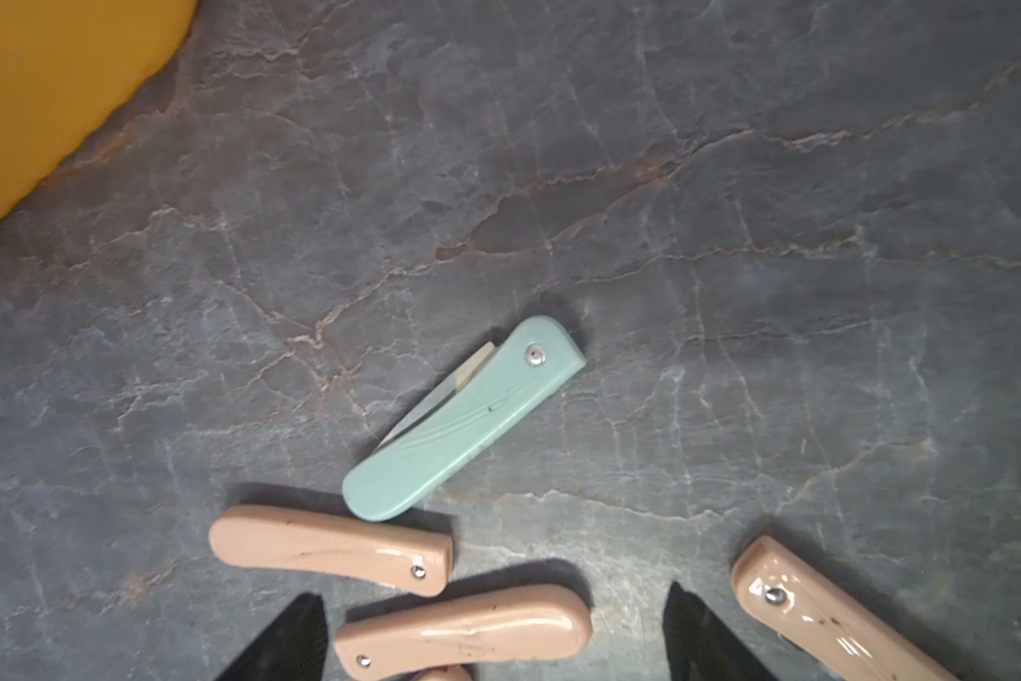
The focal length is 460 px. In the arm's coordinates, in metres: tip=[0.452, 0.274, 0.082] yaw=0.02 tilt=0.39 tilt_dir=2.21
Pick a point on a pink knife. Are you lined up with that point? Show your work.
Pink knife: pixel (332, 547)
Going straight down, the gripper lands at: (534, 493)
Error right in the picture ~ -0.072 m
Error up in the picture ~ -0.024 m
Picture right, in the arm's axes = (cos(yaw), sin(yaw)) = (cos(0.02), sin(0.02)) = (1.000, 0.020)
Picture up, in the arm's axes = (-sin(yaw), cos(yaw)) = (-0.020, 1.000)
Move = error right * picture right + error up * picture up = -0.072 * (1.000, 0.020) + (-0.024) * (-0.020, 1.000) = (-0.072, -0.025) m
Target = tip + move = (0.452, 0.274) + (-0.072, -0.025) = (0.380, 0.249) m
Length of the move = sqrt((-0.072)**2 + (-0.025)**2) = 0.076 m
Lined up (within 0.02 m)? 0.076 >= 0.02, so no
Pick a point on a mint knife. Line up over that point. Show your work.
Mint knife: pixel (462, 417)
Going straight down, the gripper lands at: (534, 493)
Error right in the picture ~ -0.023 m
Error up in the picture ~ 0.025 m
Picture right, in the arm's axes = (cos(yaw), sin(yaw)) = (cos(0.02), sin(0.02)) = (1.000, 0.020)
Picture up, in the arm's axes = (-sin(yaw), cos(yaw)) = (-0.020, 1.000)
Move = error right * picture right + error up * picture up = -0.023 * (1.000, 0.020) + 0.025 * (-0.020, 1.000) = (-0.024, 0.025) m
Target = tip + move = (0.452, 0.274) + (-0.024, 0.025) = (0.428, 0.299) m
Length of the move = sqrt((-0.024)**2 + 0.025**2) = 0.035 m
Lined up before moving (within 0.02 m)? 0.035 >= 0.02, so no
